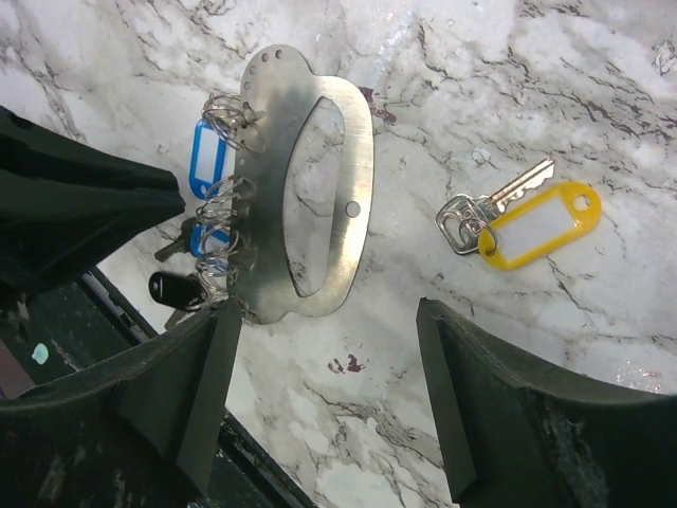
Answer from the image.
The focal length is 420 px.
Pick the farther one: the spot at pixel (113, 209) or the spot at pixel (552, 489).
the spot at pixel (113, 209)

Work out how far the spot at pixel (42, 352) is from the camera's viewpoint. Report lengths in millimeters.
359 mm

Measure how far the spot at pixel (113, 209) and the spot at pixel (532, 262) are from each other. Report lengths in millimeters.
189 mm

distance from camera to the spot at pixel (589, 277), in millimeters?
165 mm

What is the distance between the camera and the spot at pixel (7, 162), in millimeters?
168 mm

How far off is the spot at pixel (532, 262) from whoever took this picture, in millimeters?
173 mm

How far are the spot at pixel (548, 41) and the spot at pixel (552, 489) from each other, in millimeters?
161 mm

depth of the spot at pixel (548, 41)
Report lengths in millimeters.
159 mm

